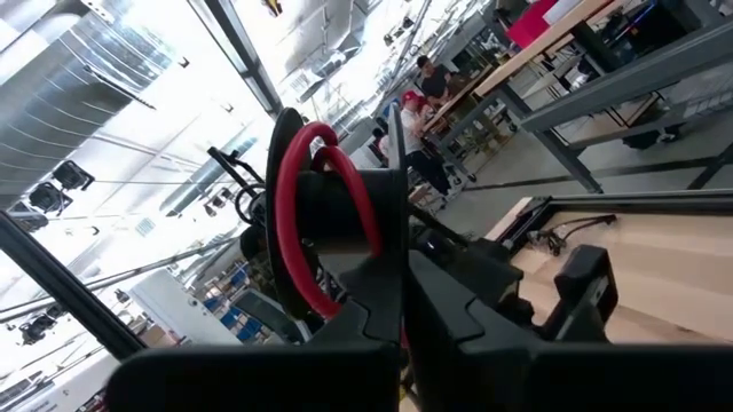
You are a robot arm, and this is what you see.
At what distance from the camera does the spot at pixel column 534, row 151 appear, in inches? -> It's about 147.6 in away.
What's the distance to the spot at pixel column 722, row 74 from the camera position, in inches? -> Looks like 49.4 in.
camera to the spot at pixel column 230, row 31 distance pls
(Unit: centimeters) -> Depth: 234.2 cm.
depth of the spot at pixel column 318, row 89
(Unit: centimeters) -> 517.4 cm.
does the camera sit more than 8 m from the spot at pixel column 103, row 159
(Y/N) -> N.
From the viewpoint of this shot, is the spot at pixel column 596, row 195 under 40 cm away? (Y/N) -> N.
